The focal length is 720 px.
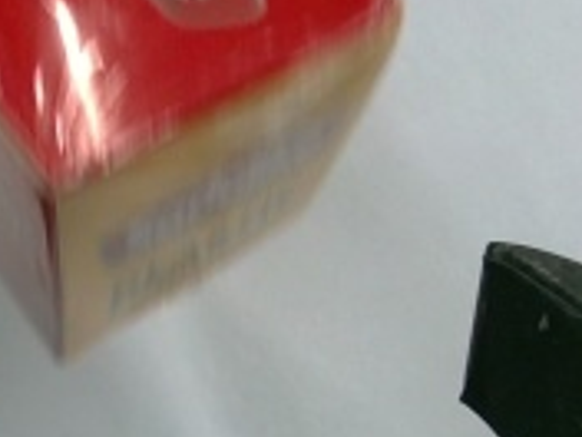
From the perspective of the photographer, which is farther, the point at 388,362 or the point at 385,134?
the point at 385,134

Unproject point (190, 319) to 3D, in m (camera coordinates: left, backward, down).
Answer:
(0.029, -0.203, 0.029)

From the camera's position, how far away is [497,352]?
0.10m

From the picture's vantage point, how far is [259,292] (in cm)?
21.2

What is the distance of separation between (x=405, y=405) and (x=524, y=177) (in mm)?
91

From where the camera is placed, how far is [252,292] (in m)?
0.21

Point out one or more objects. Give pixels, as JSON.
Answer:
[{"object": "box", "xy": [137, 18]}]

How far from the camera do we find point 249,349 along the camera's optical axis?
203 mm

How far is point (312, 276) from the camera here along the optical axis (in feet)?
0.71

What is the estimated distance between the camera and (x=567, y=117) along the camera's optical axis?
0.874ft

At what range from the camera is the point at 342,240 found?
22.6 cm

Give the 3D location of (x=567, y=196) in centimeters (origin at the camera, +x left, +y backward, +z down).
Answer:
(-8.8, -25.1, -0.6)

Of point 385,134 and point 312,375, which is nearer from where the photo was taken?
point 312,375

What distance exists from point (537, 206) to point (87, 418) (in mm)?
156

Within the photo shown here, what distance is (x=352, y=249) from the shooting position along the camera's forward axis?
8.86 inches

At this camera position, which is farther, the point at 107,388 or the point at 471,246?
the point at 471,246

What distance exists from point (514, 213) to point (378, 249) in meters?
0.05

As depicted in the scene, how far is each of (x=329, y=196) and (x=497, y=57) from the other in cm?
8.8
